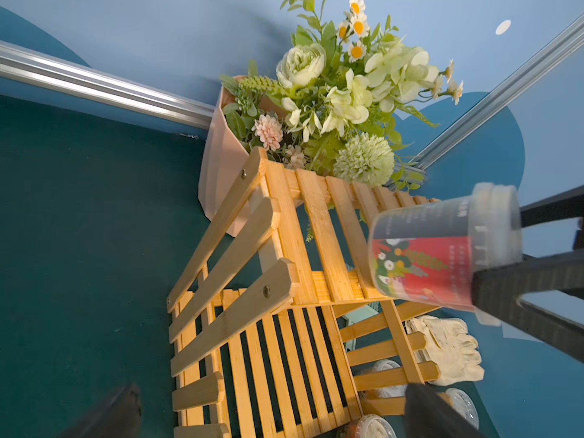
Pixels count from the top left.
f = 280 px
### The point at (430, 83) and the point at (449, 380): which is further from the camera? Reply in plain English.
That would be the point at (449, 380).

### How far is the point at (0, 434) from me, looking through this camera? Use centimetres. Reply in plain English.
Depth: 22.9 cm.

### Which has the lower depth value, the point at (4, 165) or the point at (415, 408)? Reply in plain English.
That would be the point at (415, 408).

### how far is it the point at (449, 380) to the point at (129, 336)
Use centimetres. Reply in plain English.
The distance is about 61.5 cm.

### The point at (129, 336) closer than the point at (217, 432)?
Nope

